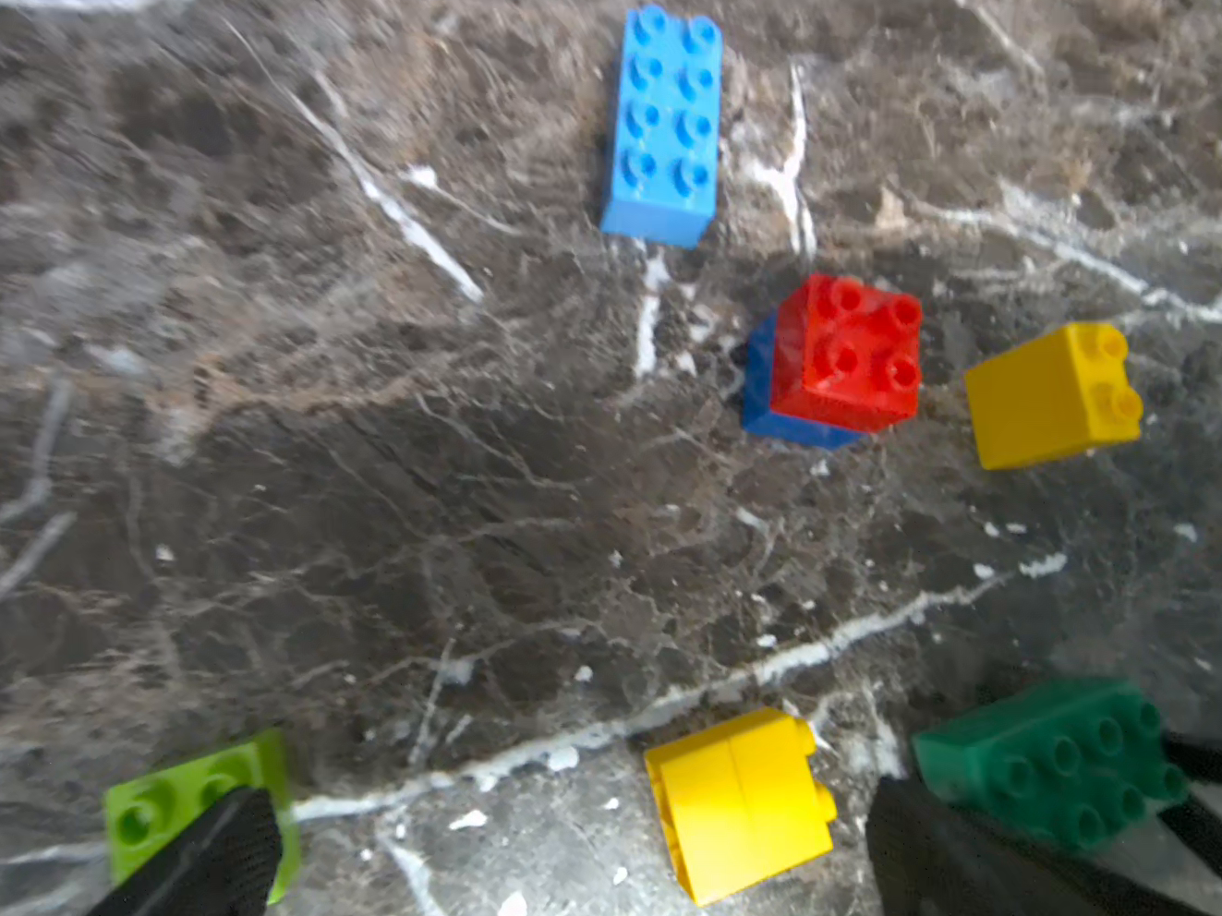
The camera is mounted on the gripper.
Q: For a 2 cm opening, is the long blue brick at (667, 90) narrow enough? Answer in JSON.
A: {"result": false}
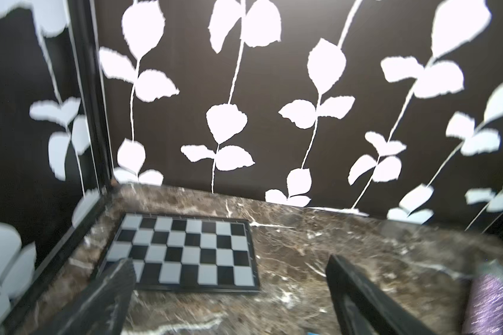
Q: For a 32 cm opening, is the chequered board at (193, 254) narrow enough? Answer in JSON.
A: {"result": true}
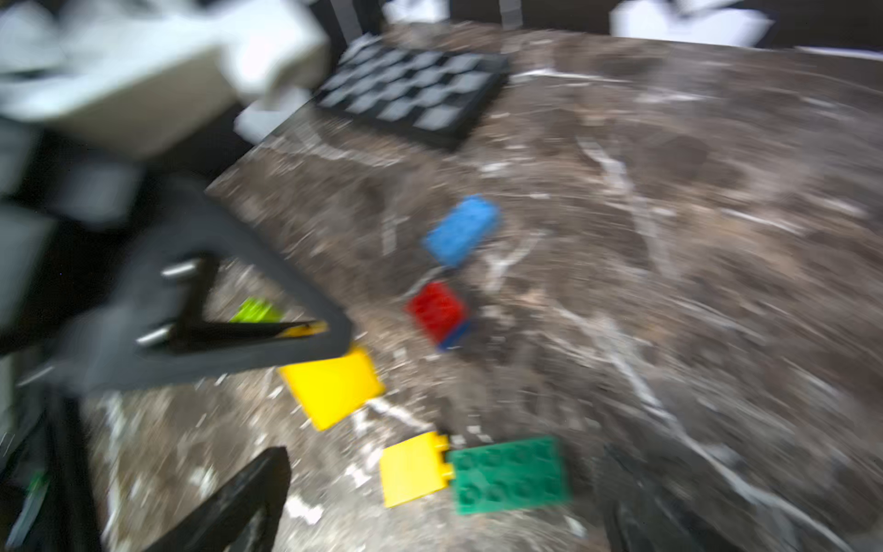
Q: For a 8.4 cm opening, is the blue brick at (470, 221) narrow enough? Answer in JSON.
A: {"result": true}
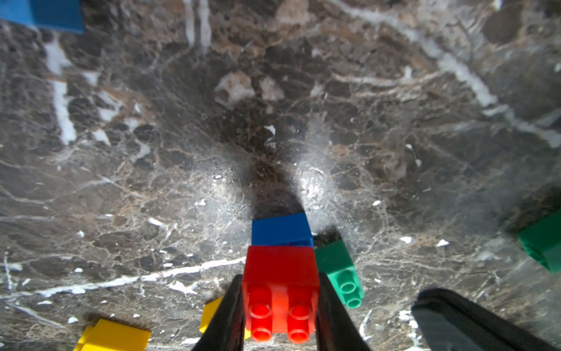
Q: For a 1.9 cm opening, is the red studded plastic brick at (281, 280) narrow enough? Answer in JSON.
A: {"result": false}
